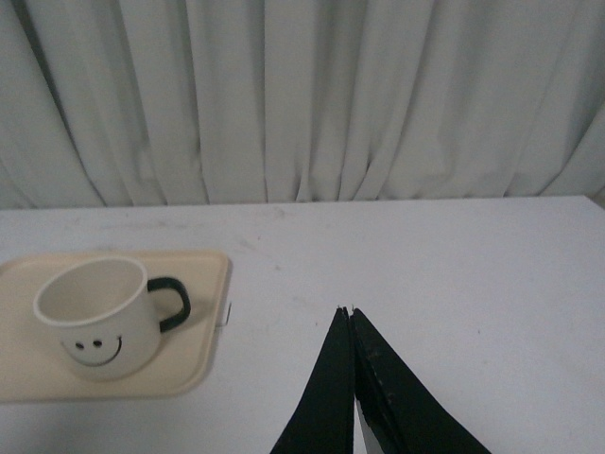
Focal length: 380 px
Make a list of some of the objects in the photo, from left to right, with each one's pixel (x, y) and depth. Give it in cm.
beige tray: [31, 369]; 37.7 cm
white smiley face mug: [90, 287]; 37.9 cm
white curtain: [107, 102]; 50.6 cm

